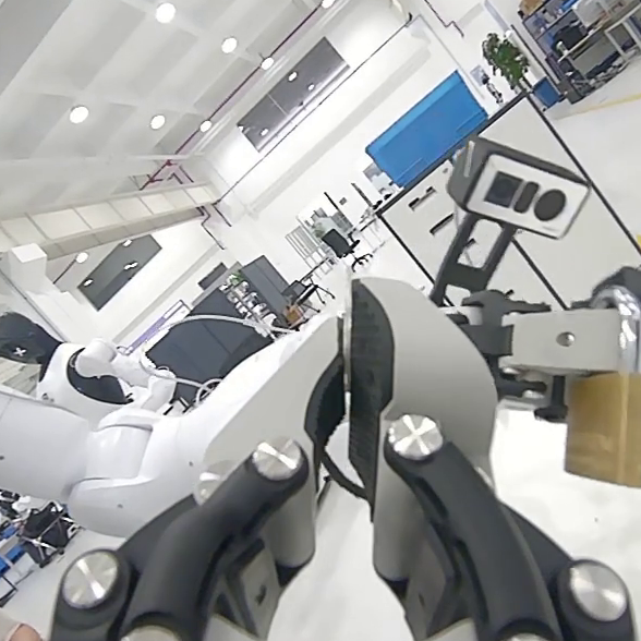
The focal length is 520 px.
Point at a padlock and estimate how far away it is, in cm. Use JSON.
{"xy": [607, 427], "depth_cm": 16.1}
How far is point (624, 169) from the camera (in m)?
3.172
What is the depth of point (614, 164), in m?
3.343
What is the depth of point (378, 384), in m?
0.109
